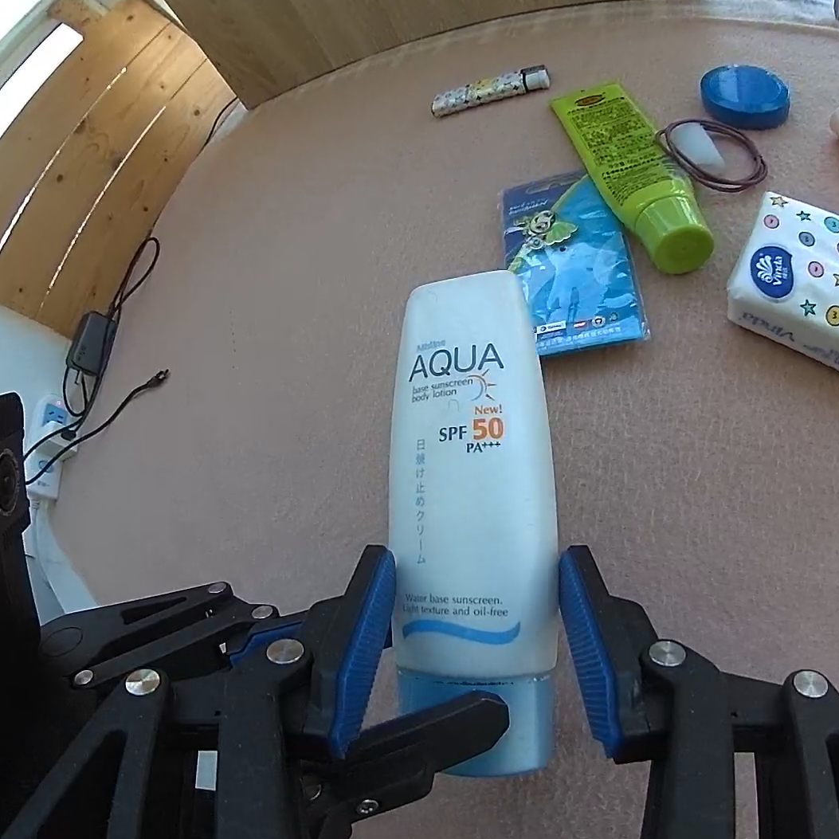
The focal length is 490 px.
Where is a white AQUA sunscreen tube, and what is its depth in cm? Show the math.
Location: (472, 469)
Edges: (388, 528), (557, 520)
Span in the image = √((557 − 388)² + (528 − 520)²) = 169 px
Actual span ≈ 4.0 cm
Depth = focal length × actual span / span in the image = 490 × 4.0 / 169 = 11.6 cm
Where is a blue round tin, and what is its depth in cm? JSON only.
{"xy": [743, 94], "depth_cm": 17.9}
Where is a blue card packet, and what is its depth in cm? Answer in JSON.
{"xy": [572, 269], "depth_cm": 19.8}
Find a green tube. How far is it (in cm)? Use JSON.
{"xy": [632, 174], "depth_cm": 19.1}
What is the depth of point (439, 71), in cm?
32.0
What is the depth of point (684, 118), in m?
0.205
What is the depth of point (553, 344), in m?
0.188
